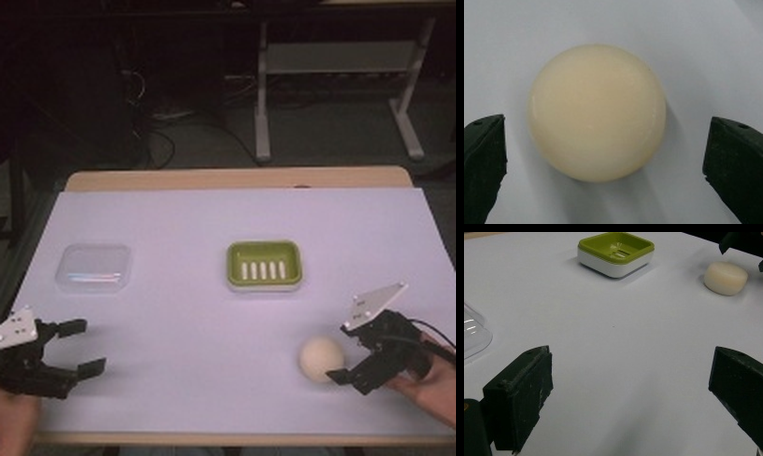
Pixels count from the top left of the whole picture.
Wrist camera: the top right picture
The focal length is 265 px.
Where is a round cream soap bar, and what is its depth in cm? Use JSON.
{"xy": [597, 111], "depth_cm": 11.5}
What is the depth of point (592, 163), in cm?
11.2
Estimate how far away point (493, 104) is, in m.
0.16
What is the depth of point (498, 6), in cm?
17.9
